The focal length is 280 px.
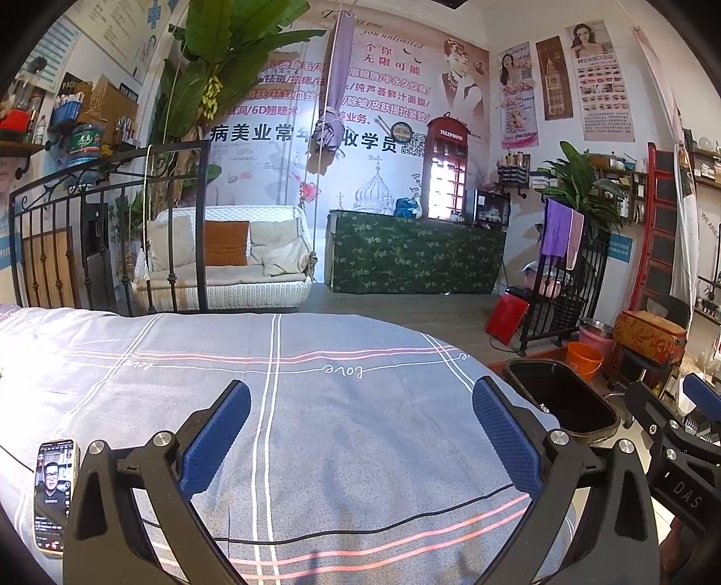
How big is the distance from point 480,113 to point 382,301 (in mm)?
2607

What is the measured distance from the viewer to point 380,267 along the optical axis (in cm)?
239.8

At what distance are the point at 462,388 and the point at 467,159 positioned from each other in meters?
3.02

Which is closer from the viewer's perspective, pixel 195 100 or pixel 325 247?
pixel 195 100

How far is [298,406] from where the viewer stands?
0.32m

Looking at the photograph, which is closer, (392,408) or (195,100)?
(392,408)

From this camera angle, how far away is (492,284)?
2773mm

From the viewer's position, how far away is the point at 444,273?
2.58m

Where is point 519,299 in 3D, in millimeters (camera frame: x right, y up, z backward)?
(1018, 20, -1579)

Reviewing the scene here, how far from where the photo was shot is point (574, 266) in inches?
56.02

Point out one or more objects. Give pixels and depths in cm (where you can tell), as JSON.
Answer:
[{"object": "grey striped bedsheet", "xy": [315, 405], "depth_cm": 33.3}, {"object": "black cable", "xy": [342, 532]}, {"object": "phone", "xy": [52, 495]}]

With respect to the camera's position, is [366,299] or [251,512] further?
[366,299]

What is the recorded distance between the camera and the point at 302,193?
2.41m

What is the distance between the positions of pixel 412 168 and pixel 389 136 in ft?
1.37

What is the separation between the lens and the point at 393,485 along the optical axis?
0.21m

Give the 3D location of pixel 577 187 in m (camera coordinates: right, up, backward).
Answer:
(1.675, 0.888, -1.524)

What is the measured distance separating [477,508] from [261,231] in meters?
1.88

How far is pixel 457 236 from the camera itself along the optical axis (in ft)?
8.29
